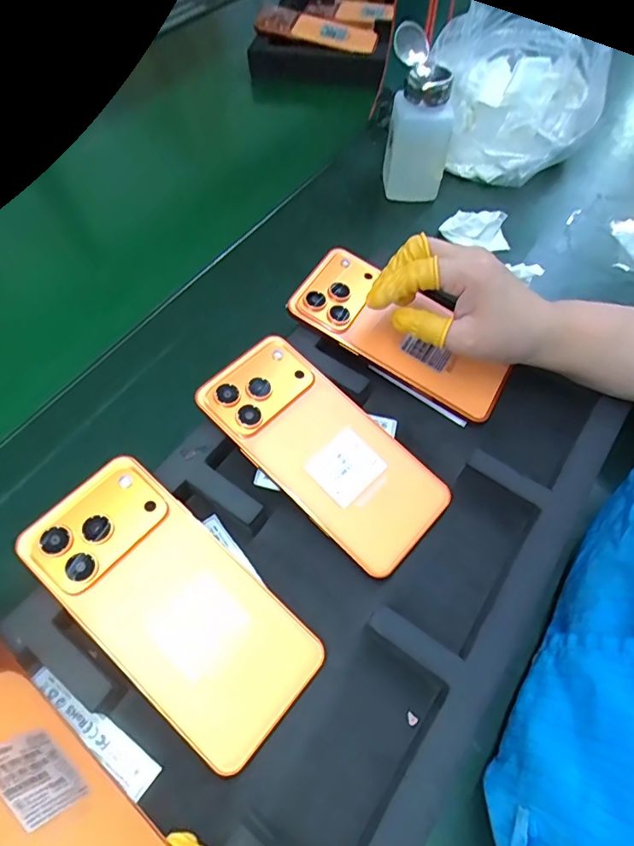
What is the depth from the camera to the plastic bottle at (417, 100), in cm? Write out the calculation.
Edges: (417, 23), (403, 202)
True span parallel to the image plane ≈ 16.6 cm
Span in the image = √((417 − 403)² + (202 − 23)²) = 180 px
Focal length ≈ 490 px
Distance = focal length × true span / span in the image = 490 × 16.6 / 180 = 45.2 cm
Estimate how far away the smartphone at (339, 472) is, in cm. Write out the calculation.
Edges: (230, 364), (419, 541)
True span parallel to the image plane ≈ 16.3 cm
Span in the image = √((419 − 230)² + (541 − 364)²) = 259 px
Distance = focal length × true span / span in the image = 490 × 16.3 / 259 = 30.8 cm
